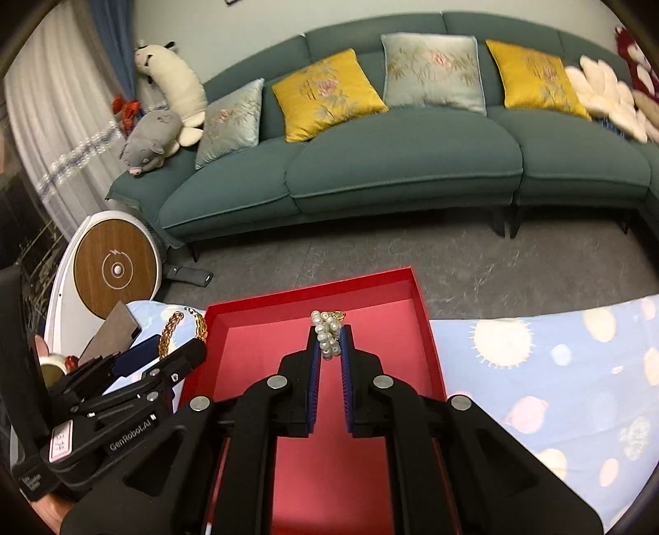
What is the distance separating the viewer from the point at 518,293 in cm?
59.1

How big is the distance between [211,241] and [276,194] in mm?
789

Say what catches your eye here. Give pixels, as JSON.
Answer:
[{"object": "round wood-faced white appliance", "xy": [111, 268]}]

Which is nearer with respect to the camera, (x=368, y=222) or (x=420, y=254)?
(x=420, y=254)

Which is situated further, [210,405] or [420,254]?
[420,254]

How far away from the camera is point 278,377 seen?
8.1 cm

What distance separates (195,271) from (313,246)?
0.598 meters

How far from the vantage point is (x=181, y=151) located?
3.535ft

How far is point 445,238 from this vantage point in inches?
33.06

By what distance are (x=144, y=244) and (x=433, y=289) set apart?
1210mm

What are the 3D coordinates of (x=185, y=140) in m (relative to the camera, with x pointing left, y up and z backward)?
(0.770, 0.677, -1.068)

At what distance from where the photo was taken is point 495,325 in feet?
0.679

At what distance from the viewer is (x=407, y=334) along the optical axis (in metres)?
0.234

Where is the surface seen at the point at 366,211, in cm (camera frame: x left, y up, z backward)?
(-11.1, 16.8, -74.6)

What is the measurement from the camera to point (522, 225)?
0.751 meters

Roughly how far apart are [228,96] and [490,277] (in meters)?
1.401

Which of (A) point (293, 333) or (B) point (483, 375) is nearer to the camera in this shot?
(B) point (483, 375)

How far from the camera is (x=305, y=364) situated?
0.095m
